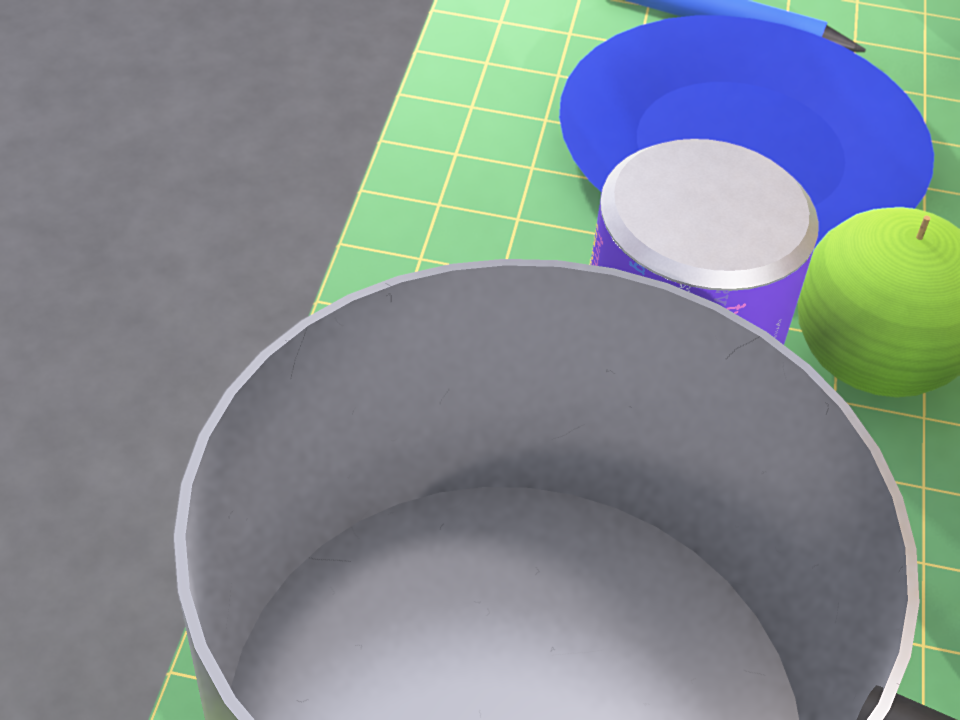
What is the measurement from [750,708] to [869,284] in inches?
6.46

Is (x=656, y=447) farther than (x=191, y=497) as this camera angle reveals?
Yes

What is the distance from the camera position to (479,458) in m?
0.534

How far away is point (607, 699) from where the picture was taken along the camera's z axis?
1.611 ft

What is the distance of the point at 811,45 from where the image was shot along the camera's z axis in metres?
0.726

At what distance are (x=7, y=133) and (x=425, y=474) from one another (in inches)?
65.40

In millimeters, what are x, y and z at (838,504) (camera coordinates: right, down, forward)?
(108, 44, 448)

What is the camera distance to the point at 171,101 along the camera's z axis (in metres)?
2.098

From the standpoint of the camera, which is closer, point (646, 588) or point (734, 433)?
point (734, 433)

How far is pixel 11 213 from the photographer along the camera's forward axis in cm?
192.6

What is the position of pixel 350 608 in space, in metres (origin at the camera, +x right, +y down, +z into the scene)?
(-0.044, 0.085, 0.508)

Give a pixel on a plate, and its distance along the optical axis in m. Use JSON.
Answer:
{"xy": [754, 107], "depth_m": 0.708}

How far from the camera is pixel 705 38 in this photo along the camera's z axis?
0.728m

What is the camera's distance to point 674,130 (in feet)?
2.273

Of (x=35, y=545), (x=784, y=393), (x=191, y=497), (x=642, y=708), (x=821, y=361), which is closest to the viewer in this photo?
(x=191, y=497)

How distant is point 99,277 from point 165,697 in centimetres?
143.8

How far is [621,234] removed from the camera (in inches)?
19.28

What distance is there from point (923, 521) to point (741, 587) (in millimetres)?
84
